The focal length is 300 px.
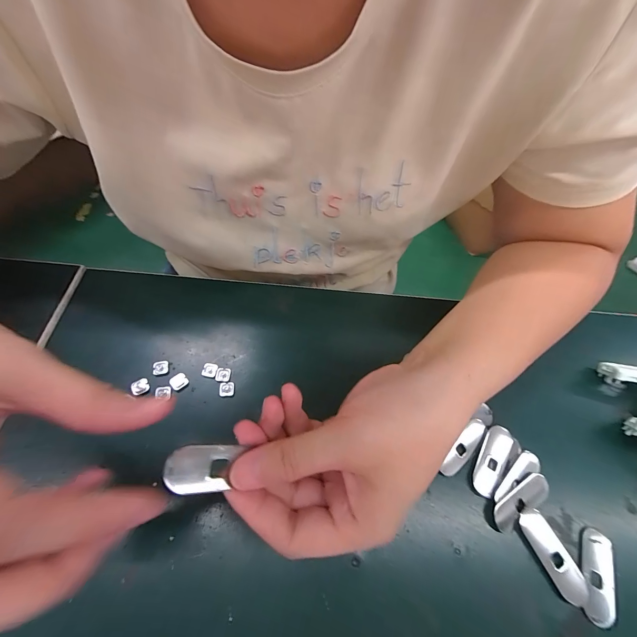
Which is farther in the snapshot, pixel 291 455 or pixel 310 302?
pixel 310 302

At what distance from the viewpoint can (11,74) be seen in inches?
6.46

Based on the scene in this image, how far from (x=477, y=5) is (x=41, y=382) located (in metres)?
0.25

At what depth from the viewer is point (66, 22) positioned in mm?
136

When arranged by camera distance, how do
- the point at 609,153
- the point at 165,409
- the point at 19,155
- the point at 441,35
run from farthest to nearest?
the point at 19,155, the point at 609,153, the point at 441,35, the point at 165,409

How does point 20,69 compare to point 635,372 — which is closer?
point 20,69

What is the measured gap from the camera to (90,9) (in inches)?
5.40

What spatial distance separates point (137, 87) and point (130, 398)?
16.4 cm

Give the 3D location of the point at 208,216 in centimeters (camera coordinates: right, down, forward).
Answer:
(-8.1, -7.6, 22.2)

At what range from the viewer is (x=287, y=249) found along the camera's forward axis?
0.820 feet

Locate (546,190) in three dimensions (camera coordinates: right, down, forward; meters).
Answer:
(0.159, -0.089, 0.209)

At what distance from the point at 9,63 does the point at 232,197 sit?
127mm

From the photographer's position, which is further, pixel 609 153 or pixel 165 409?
pixel 609 153

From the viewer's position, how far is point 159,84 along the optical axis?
16.6cm

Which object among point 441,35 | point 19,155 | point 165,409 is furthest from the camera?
point 19,155

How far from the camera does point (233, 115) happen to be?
0.585 ft

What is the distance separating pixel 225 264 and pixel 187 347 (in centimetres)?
7.6

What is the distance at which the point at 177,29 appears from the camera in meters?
0.15

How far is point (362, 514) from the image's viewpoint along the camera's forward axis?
130 millimetres

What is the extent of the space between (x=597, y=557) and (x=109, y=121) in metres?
0.40

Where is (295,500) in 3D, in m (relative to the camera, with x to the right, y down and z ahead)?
(-0.012, 0.091, 0.150)

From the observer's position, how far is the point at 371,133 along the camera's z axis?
0.617ft

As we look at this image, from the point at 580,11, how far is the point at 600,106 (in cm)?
4.9
